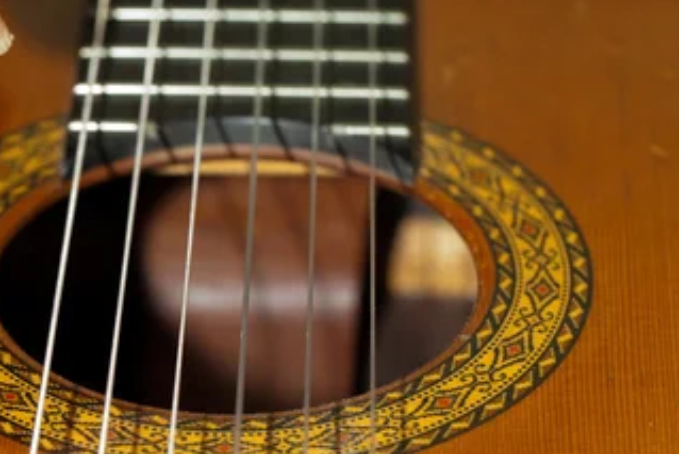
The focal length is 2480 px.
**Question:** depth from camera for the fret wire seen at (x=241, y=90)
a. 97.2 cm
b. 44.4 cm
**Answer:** b

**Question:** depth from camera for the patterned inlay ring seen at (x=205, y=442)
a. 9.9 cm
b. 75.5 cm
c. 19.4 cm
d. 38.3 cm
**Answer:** d

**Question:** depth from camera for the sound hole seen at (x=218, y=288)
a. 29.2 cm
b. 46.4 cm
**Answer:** b

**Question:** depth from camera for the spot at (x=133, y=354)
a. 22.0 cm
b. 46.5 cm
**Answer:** b

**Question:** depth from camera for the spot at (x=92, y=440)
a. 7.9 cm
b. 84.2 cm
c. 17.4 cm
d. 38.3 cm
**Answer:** d

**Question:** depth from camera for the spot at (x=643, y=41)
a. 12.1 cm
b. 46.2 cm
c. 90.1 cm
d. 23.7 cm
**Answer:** b

